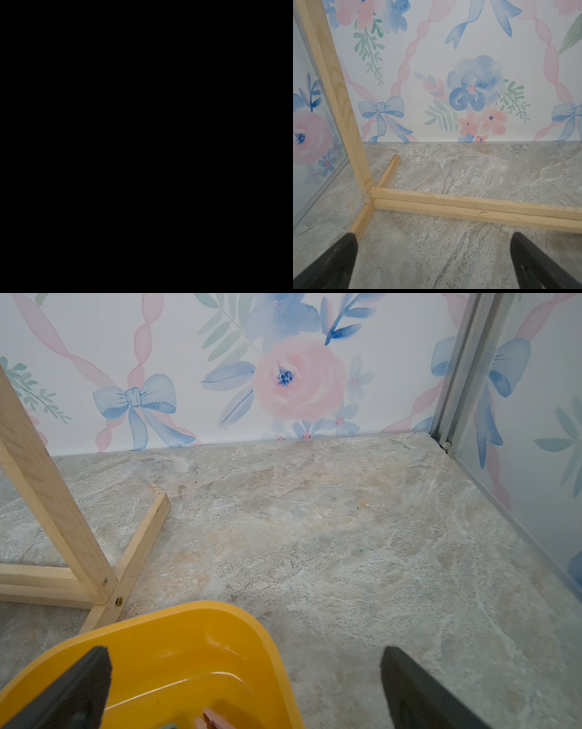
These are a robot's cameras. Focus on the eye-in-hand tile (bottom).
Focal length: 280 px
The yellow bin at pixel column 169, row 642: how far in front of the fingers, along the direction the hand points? Roughly 6.9 centimetres.
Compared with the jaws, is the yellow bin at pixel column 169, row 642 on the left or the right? Left.
